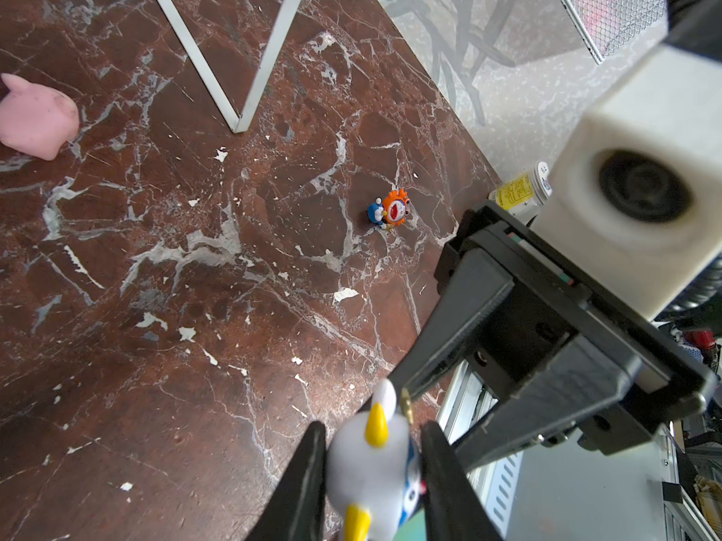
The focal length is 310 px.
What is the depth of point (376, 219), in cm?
33.7
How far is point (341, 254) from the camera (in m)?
0.315
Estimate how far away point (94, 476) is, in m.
0.172
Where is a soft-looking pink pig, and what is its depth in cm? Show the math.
Position in the image: (35, 119)
Endpoints: (22, 151), (45, 86)
Span in the image = √((45 - 22)² + (151 - 86)²) = 69 px
Physical span ≈ 4.0 cm
Distance = focal length · physical span / span in the image = 310 · 4.0 / 69 = 18.0 cm
